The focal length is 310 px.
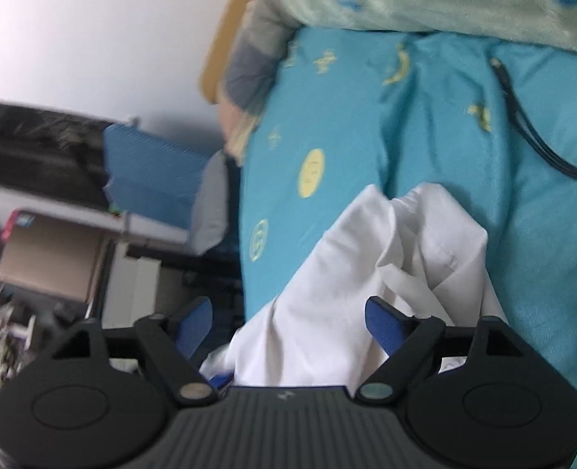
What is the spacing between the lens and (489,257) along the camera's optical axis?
0.552 ft

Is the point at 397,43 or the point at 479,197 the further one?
the point at 397,43

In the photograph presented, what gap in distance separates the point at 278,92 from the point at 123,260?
0.698m

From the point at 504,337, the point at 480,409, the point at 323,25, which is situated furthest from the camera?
the point at 323,25

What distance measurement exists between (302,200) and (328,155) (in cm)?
7.7

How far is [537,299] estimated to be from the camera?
0.438 feet

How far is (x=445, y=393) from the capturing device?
5.1 centimetres

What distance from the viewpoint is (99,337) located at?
72 millimetres

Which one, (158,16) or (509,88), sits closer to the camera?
(509,88)

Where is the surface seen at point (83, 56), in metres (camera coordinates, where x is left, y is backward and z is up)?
(0.857, -0.917, 0.733)

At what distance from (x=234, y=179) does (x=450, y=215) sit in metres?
1.055

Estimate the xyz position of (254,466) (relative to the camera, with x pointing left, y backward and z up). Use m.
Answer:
(0.005, -0.038, -0.036)

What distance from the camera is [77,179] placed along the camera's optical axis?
162.7 centimetres

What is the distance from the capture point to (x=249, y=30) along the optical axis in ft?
2.053

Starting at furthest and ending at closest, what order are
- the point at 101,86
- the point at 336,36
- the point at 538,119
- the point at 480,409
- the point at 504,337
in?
the point at 101,86
the point at 336,36
the point at 538,119
the point at 504,337
the point at 480,409

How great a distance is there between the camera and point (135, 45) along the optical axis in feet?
3.075

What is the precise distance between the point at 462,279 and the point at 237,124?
731 mm

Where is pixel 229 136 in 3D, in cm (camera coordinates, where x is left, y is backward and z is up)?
(16.0, -80.2, 26.5)

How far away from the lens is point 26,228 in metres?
1.575

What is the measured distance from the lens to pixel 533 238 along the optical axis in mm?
147

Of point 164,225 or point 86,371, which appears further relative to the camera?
point 164,225

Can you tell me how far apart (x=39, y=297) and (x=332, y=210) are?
2.195m

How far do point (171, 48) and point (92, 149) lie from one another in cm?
86.5
